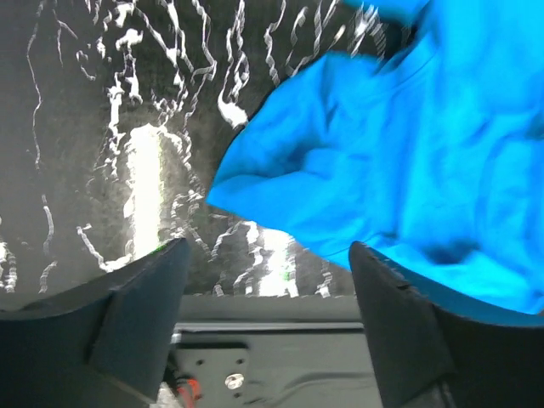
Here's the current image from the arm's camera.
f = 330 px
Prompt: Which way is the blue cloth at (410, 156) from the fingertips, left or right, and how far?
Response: 0.135 m to the right.

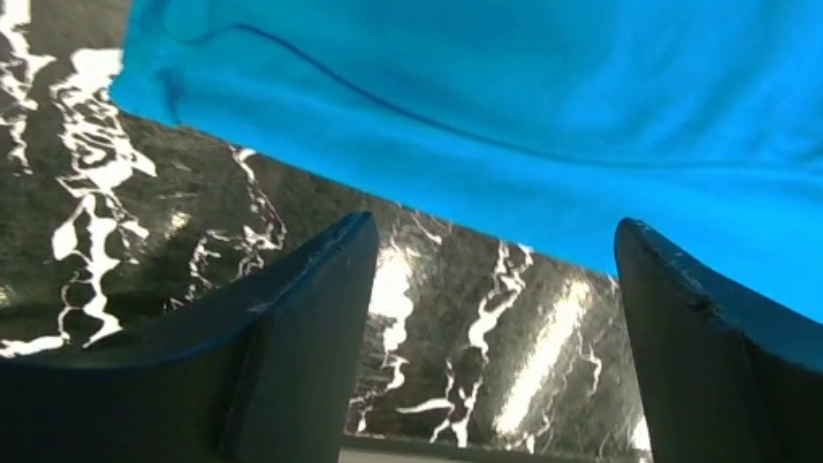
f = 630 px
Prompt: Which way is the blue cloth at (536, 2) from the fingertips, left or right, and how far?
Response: 0.010 m to the right.

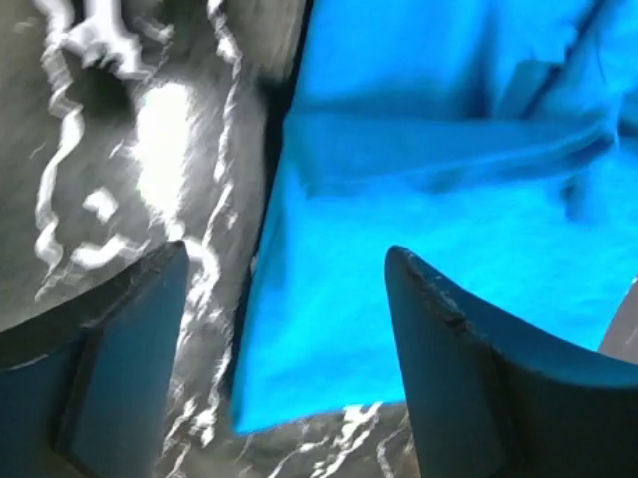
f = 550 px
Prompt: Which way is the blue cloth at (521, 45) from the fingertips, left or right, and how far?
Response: 0.086 m to the right.

